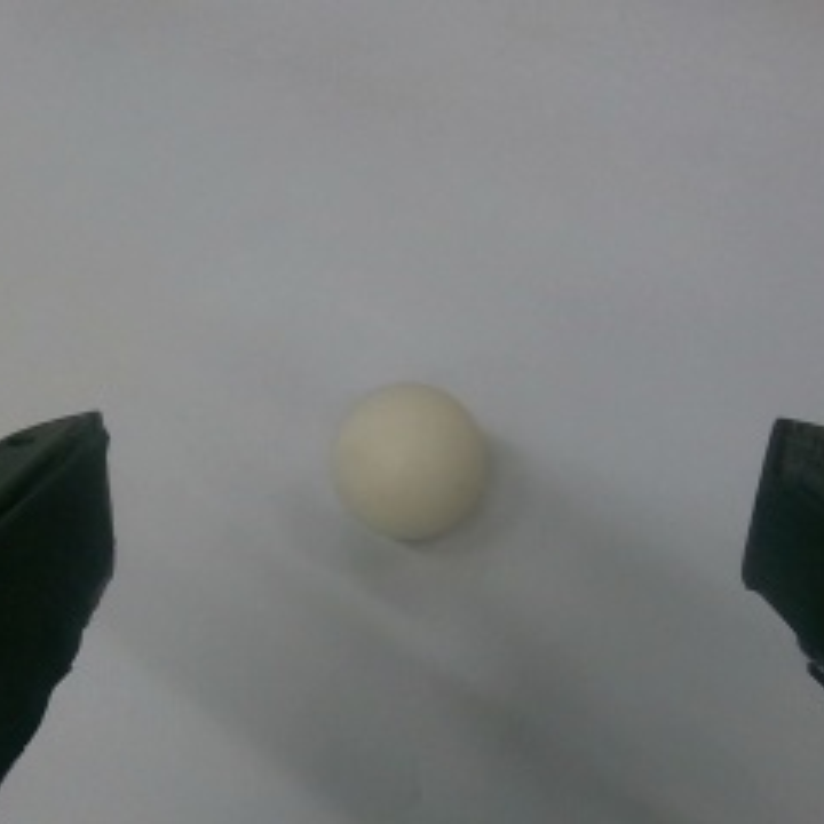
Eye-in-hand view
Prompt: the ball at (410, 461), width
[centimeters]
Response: 4.0 centimeters.

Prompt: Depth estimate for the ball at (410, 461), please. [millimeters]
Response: 180 millimeters.

